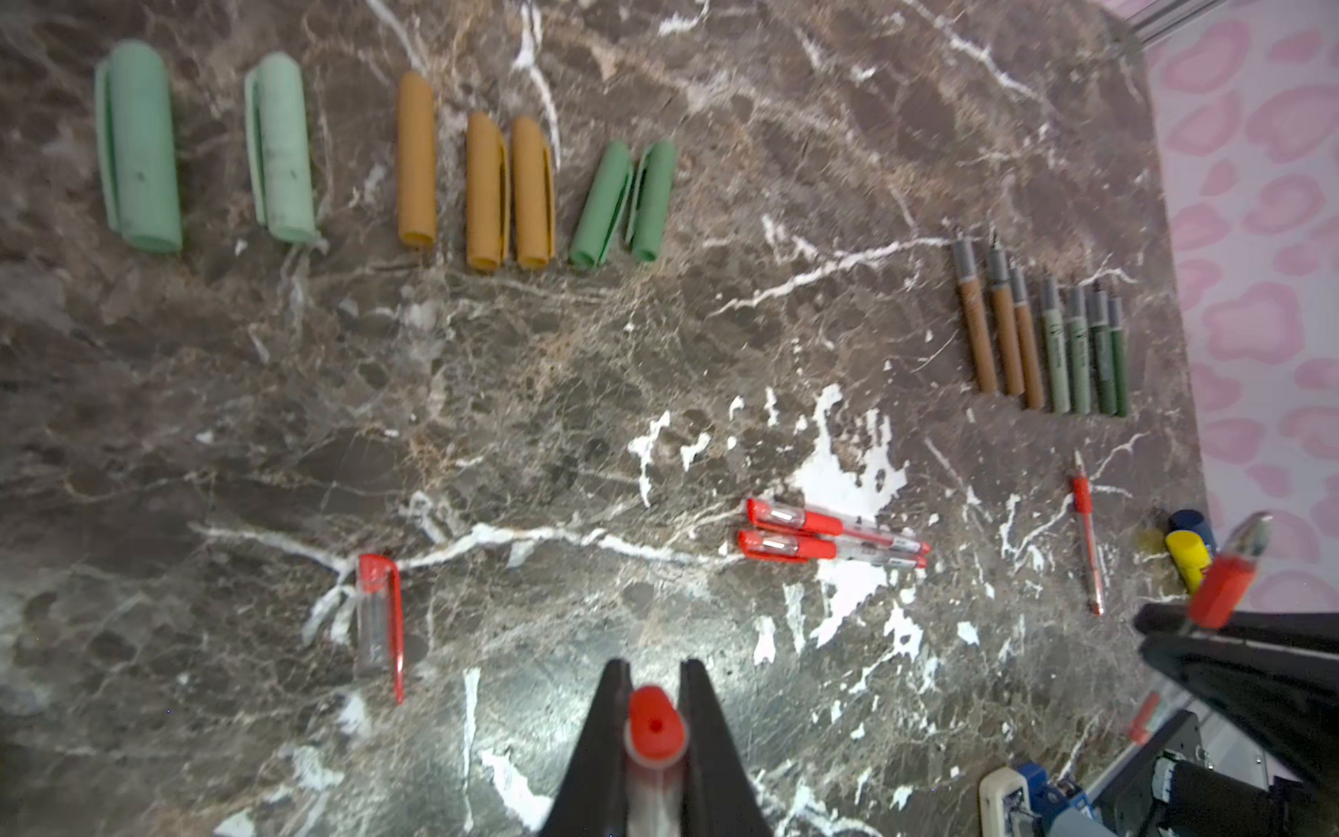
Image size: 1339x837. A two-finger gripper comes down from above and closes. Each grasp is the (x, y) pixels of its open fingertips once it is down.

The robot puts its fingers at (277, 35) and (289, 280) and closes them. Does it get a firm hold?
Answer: Yes

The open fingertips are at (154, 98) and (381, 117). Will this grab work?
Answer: No

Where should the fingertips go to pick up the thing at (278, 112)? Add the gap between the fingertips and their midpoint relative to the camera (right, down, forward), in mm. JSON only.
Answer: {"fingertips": [[209, 146], [348, 165]], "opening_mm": 40, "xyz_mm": [-132, -87, 166]}

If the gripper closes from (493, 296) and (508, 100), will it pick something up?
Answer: Yes

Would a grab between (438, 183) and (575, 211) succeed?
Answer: No

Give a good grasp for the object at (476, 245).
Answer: [[494, 94], [511, 301]]

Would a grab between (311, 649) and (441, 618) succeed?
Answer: Yes

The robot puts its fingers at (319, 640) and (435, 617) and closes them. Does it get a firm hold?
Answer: Yes

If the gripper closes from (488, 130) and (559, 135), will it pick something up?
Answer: No

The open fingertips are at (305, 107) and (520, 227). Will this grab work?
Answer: No

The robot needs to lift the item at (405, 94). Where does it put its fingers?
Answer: [[365, 161], [462, 179]]

